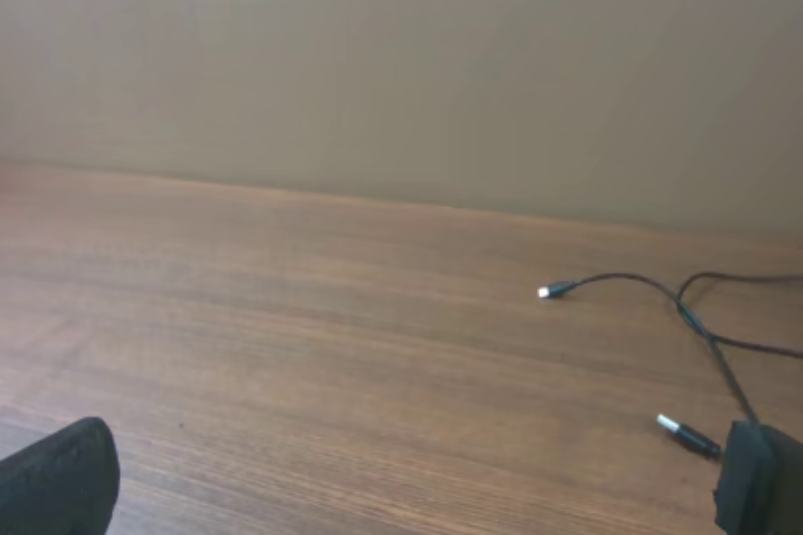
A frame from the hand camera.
Find the distance between the small plug at (691, 437) and the camera. Use mm. Digits only. 352
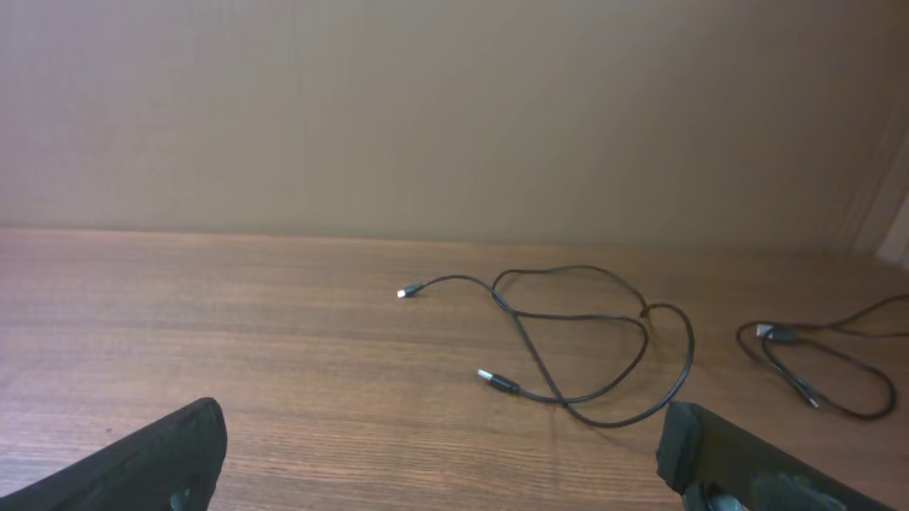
Find the distance between the small plug at (500, 382) and the camera. Use mm. Digits only. 375
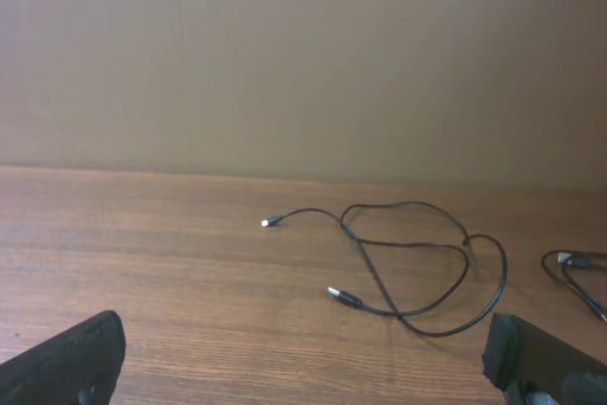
Find the distance between the small plug at (344, 297) and the camera. Use mm. Digits only. 377
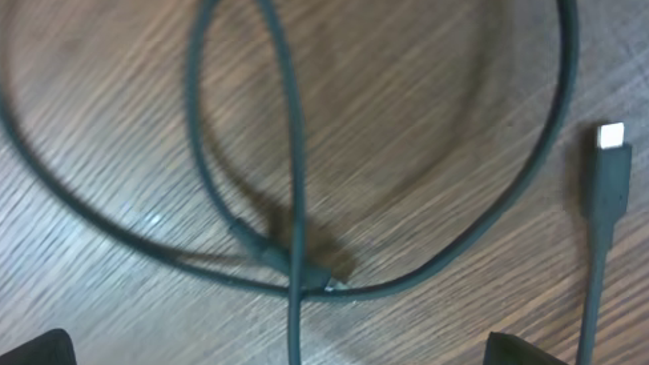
Find the distance between the black USB plug at (609, 164) and the camera. Use mm. Digits only. 129
